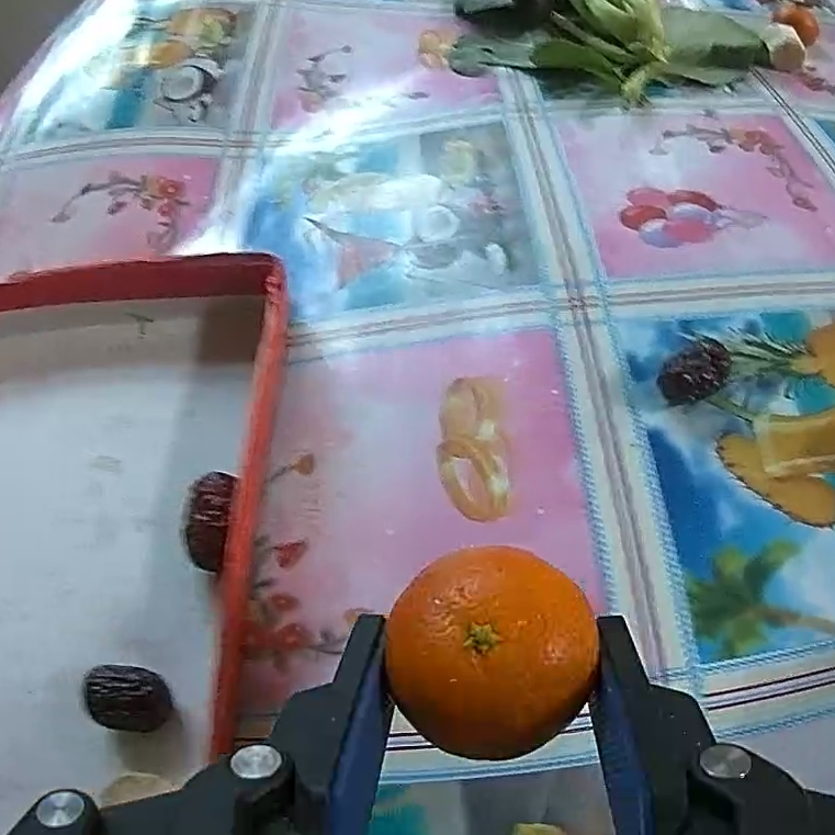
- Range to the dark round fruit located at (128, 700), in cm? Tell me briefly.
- Depth: 15.9 centimetres.
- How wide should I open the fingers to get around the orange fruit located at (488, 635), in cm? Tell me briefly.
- My estimate is 3.4 centimetres.
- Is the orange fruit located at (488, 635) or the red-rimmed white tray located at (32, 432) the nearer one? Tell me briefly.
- The orange fruit is nearer.
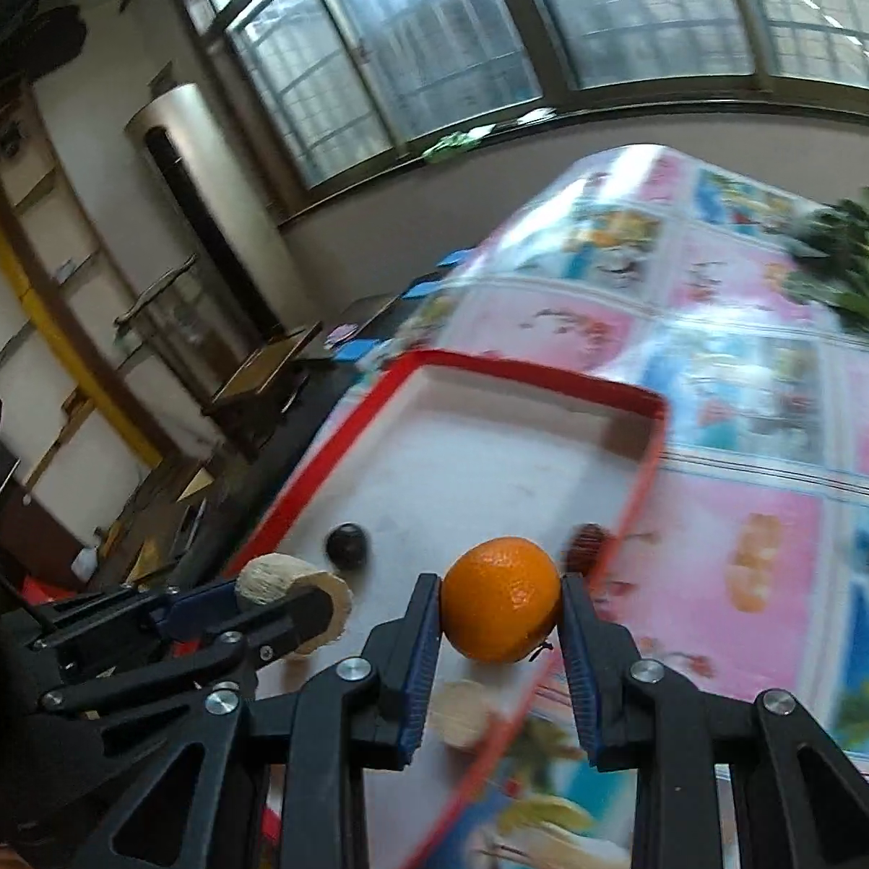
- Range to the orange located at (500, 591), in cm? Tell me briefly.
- Depth: 10.6 centimetres.
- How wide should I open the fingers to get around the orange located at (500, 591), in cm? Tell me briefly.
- My estimate is 3.1 centimetres.
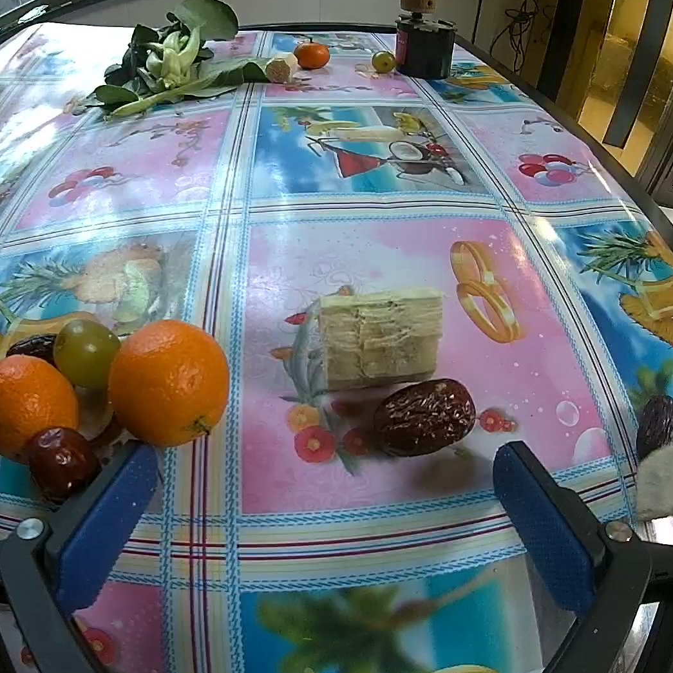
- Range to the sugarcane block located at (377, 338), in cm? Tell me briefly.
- Depth: 10.8 centimetres.
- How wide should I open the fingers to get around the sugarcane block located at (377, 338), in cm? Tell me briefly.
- My estimate is 3.4 centimetres.
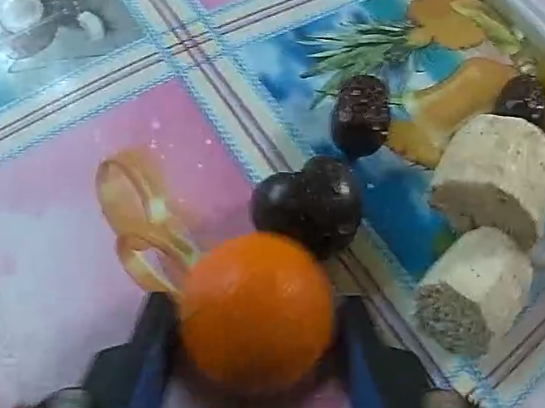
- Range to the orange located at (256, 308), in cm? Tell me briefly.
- Depth: 9.5 centimetres.
